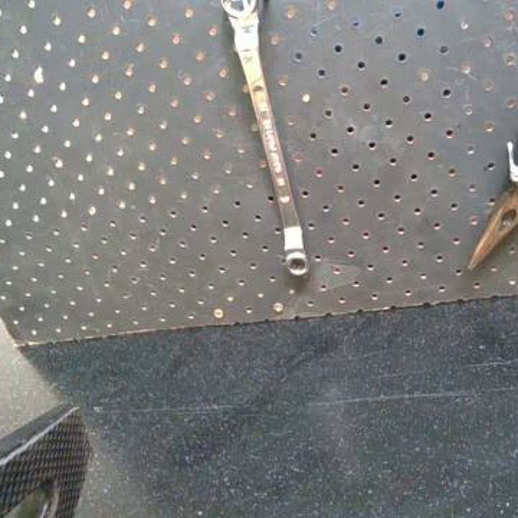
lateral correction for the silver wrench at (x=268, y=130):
left
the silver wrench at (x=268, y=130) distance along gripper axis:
24.3 cm
